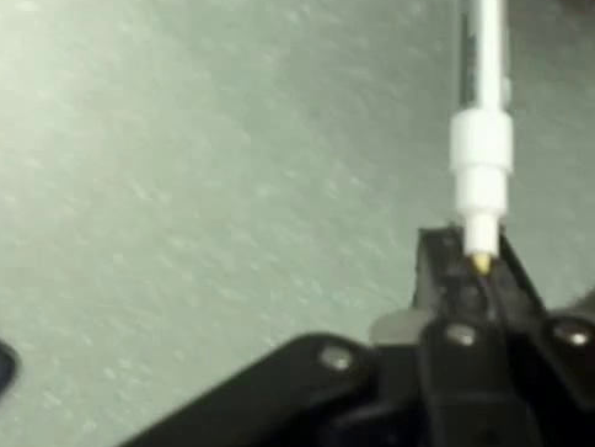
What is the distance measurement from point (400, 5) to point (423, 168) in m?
0.065

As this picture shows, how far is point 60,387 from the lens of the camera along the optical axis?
37.1cm

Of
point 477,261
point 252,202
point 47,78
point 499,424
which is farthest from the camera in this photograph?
point 252,202

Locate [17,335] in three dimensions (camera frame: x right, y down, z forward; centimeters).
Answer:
(-11.2, 4.5, 36.2)

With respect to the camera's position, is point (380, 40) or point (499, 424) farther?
point (380, 40)

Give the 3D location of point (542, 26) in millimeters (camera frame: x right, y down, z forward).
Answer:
(95, -76, 345)

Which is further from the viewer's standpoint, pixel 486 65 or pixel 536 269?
pixel 536 269

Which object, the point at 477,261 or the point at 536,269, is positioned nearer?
the point at 477,261

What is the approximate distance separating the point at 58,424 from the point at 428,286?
0.858 ft

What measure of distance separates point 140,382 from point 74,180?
0.089 meters

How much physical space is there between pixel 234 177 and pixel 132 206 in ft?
0.135

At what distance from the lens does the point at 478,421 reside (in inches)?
3.99

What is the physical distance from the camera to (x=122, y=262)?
0.357 meters

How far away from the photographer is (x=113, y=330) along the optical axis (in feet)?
1.201

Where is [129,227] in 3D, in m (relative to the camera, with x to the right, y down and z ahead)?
(-0.066, 0.001, 0.353)

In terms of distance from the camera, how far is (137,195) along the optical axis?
349 millimetres

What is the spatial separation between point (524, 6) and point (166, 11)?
0.136m

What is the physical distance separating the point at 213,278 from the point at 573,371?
0.832ft

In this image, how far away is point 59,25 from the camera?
12.83 inches

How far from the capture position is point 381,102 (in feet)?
1.143

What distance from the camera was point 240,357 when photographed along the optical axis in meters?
0.376

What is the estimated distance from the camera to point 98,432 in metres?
0.379

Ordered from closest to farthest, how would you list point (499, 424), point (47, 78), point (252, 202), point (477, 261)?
point (499, 424) < point (477, 261) < point (47, 78) < point (252, 202)
